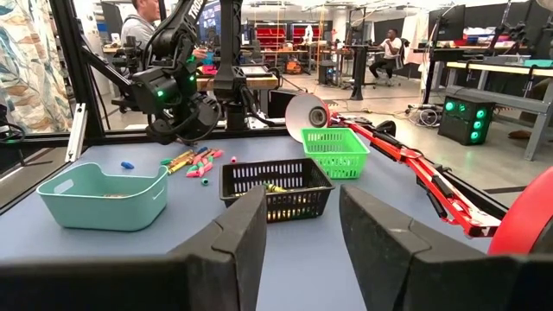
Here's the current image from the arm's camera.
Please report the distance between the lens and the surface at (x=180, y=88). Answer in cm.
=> ~54.8 centimetres.
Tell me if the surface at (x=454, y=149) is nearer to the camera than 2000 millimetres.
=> No.
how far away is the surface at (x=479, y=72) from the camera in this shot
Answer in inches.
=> ~134.7 inches.
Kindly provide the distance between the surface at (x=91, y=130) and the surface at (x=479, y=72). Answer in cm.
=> ~415.7 centimetres.
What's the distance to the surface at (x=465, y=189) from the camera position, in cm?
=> ~45.4 centimetres.
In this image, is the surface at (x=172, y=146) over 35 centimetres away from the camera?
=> Yes.
